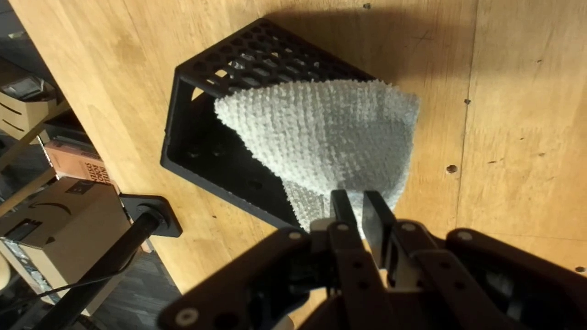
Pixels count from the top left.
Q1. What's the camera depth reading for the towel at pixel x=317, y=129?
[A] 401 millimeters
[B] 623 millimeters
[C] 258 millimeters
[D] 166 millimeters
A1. [D] 166 millimeters

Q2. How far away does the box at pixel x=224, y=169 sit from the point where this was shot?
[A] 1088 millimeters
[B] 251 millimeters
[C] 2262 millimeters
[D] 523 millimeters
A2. [B] 251 millimeters

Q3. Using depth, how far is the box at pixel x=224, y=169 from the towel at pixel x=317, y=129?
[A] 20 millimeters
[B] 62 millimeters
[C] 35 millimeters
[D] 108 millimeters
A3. [D] 108 millimeters

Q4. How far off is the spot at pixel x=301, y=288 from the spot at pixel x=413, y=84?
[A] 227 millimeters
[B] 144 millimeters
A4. [A] 227 millimeters

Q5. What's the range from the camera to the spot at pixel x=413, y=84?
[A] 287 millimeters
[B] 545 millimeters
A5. [A] 287 millimeters

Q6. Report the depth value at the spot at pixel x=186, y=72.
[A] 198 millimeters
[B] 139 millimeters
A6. [A] 198 millimeters

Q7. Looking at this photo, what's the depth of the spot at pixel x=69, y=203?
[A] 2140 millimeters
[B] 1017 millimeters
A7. [B] 1017 millimeters

